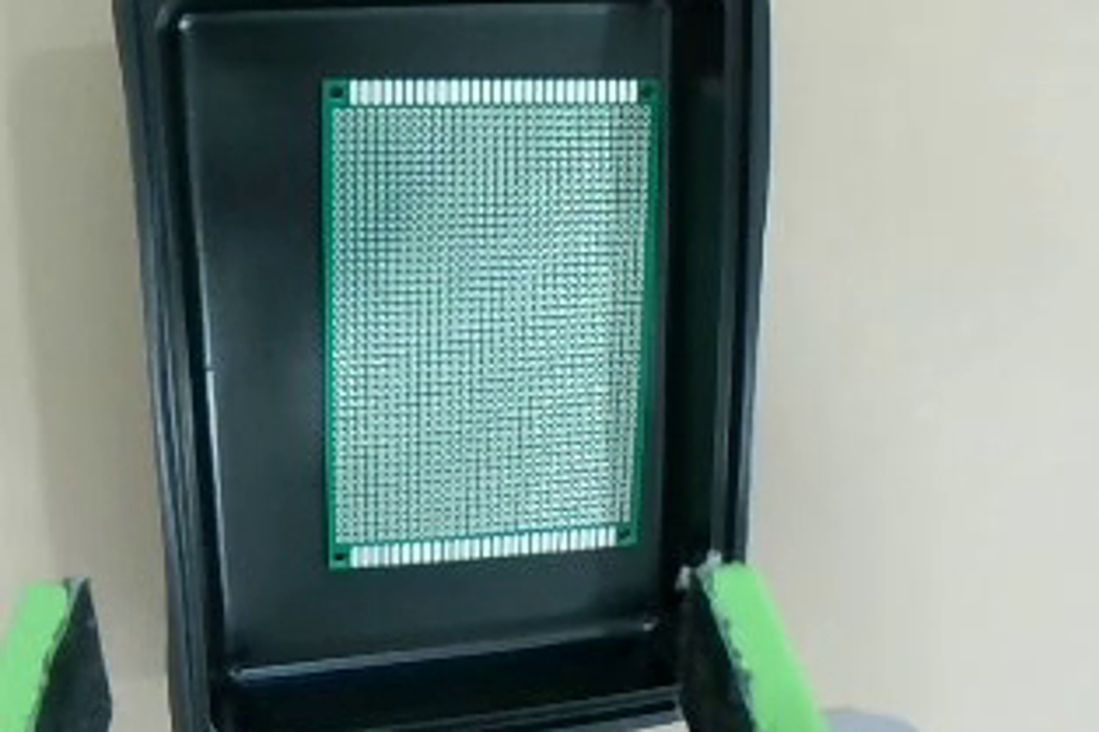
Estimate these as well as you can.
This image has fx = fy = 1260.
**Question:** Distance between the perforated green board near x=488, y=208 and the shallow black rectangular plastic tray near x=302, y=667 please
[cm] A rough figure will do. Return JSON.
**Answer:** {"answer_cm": 13}

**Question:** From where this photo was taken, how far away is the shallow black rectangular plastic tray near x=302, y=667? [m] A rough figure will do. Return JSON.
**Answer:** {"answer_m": 0.31}

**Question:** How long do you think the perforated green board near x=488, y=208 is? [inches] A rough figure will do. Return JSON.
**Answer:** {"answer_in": 5}

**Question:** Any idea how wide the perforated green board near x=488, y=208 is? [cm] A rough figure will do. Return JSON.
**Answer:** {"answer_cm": 8}

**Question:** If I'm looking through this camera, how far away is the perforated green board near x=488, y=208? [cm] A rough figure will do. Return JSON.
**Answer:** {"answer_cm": 29}

